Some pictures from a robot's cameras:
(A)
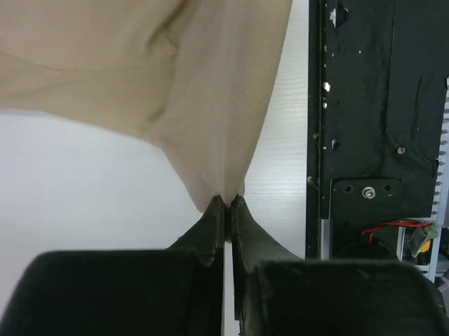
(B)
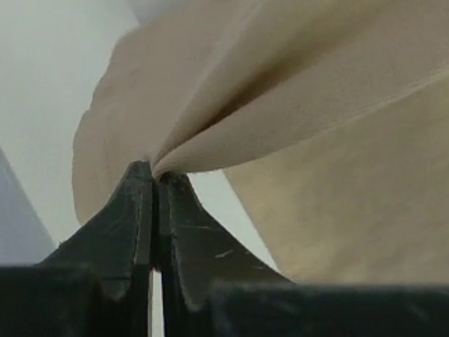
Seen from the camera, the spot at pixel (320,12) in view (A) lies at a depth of 26.0 cm.
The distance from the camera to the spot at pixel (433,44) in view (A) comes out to 25.1 cm.
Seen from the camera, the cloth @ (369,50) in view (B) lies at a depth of 19.1 cm.
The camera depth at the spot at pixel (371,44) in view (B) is 19.1 cm.
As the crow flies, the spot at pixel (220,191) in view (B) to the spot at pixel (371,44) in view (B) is 13.9 cm.
